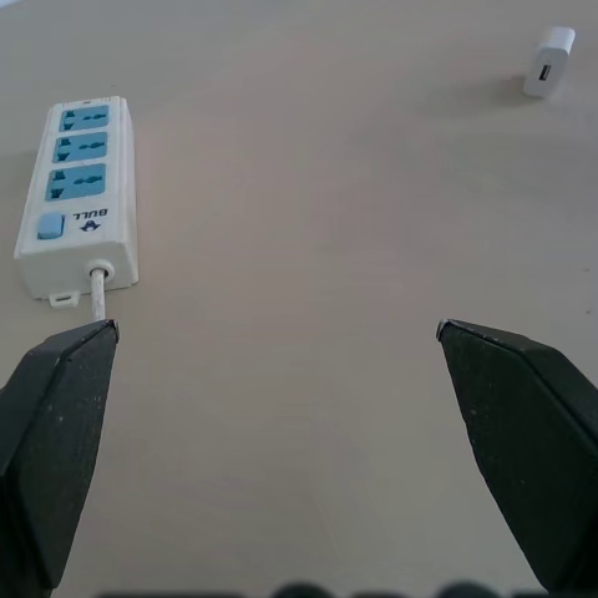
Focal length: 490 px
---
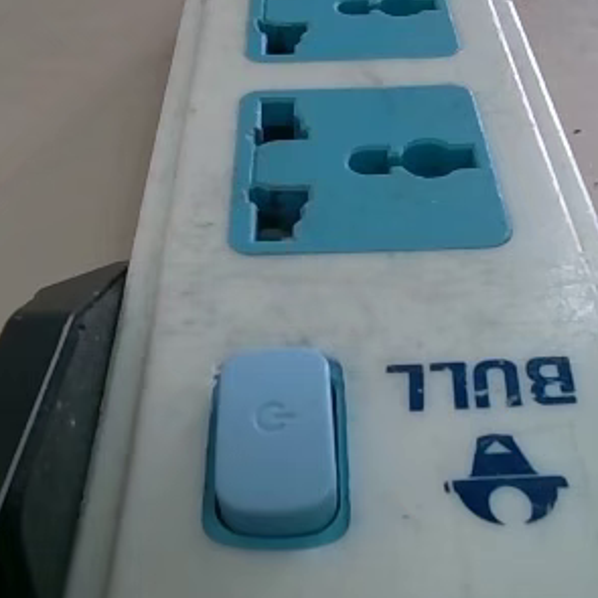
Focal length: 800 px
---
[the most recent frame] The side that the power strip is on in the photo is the right.
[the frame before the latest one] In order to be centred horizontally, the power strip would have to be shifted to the right.
